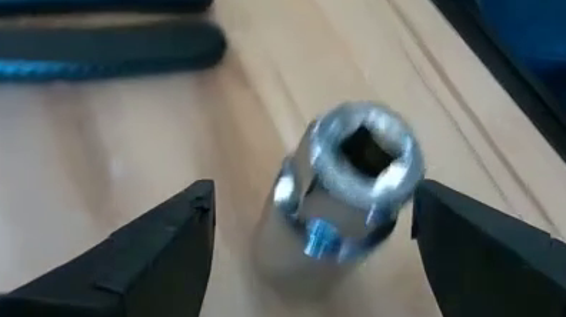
(1) Set the gripper width for the silver socket @ (350, 174): how wide is it? Reply in plain English.
Solution: The estimated width of the silver socket @ (350, 174) is 2.6 cm.
(2) depth of the silver socket @ (350, 174)
Reply in plain English.
Solution: The silver socket @ (350, 174) lies at roughly 8.7 cm from the camera.
